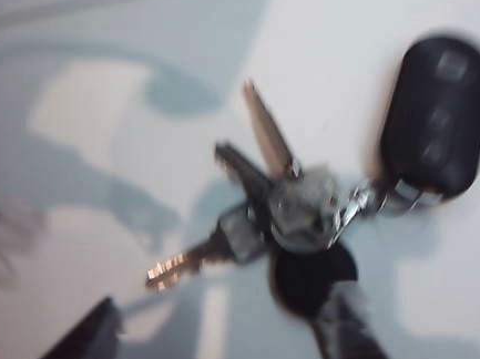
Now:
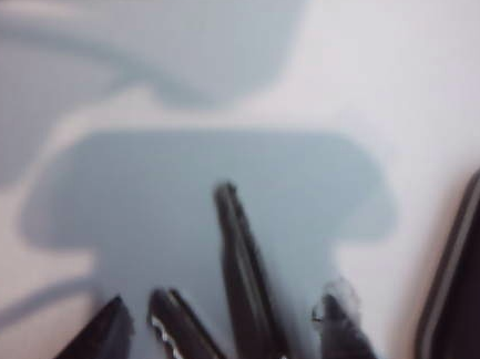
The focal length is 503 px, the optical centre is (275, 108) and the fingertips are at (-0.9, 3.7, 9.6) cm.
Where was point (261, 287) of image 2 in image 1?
[277, 132]
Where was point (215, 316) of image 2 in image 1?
[250, 152]
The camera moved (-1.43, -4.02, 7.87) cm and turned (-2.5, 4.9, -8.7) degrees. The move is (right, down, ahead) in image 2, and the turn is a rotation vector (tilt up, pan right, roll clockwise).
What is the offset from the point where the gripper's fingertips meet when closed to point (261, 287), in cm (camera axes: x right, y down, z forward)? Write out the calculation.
Match in image 1: (277, 132)
Lens distortion: small
With the camera's turn undone = (277, 132) rotated by (2.5, -4.9, 8.7) degrees = (232, 107)
Shift in y = 107 - 287 = -180 px
Pixels from centre = 107 - 108 = -1 px
Depth = (focal length * move down - pixels from centre * move ahead) / shift = (503 * (-4.02) - (-1) * 7.87) / (-180) = (-2022.06 - (-7.87)) / (-180) = -2014.19 / (-180) = 11.2 cm
Right of the camera = (x - centre x) * depth / focal length = (261 - 275) * 11.2 / 503 = -0.3 cm
Down from the camera = (y - centre y) * depth / focal length = (287 - 108) * 11.2 / 503 = 4.0 cm
From the fingertips = (right, down, depth) - fingertips = (-0.3, 4.0, 11.2) - (-0.9, 3.7, 9.6) = (0.6, 0.3, 1.6) cm
Would the fingertips close on that exact spot? maybe
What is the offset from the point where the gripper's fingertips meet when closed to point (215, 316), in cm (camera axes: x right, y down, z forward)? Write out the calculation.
Match in image 1: (250, 152)
Lens distortion: small
With the camera's turn undone = (250, 152) rotated by (2.5, -4.9, 8.7) degrees = (202, 123)
Shift in y = 123 - 316 = -193 px
Pixels from centre = 123 - 108 = 15 px
Depth = (focal length * move down - pixels from centre * move ahead) / shift = (503 * (-4.02) - 15 * 7.87) / (-193) = (-2022.06 - 118.05) / (-193) = -2140.11 / (-193) = 11.1 cm
Right of the camera = (x - centre x) * depth / focal length = (215 - 275) * 11.1 / 503 = -1.3 cm
Down from the camera = (y - centre y) * depth / focal length = (316 - 108) * 11.1 / 503 = 4.6 cm
From the fingertips = (right, down, depth) - fingertips = (-1.3, 4.6, 11.1) - (-0.9, 3.7, 9.6) = (-0.4, 0.9, 1.5) cm
Would the fingertips close on that exact spot? maybe
